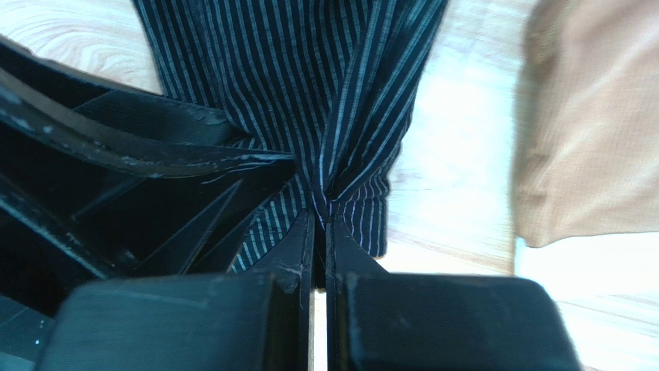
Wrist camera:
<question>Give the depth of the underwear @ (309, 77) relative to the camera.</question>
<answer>157 millimeters.</answer>
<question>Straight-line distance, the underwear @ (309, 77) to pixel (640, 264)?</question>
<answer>190 millimeters.</answer>
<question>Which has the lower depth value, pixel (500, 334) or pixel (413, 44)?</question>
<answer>Pixel (500, 334).</answer>
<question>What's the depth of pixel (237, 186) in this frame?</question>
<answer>122 millimeters.</answer>
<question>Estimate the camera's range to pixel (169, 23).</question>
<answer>155 millimeters.</answer>
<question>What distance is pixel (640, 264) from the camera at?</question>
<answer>165 millimeters.</answer>
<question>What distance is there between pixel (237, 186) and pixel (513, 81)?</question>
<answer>131 millimeters.</answer>
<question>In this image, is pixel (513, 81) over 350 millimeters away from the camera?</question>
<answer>No.</answer>
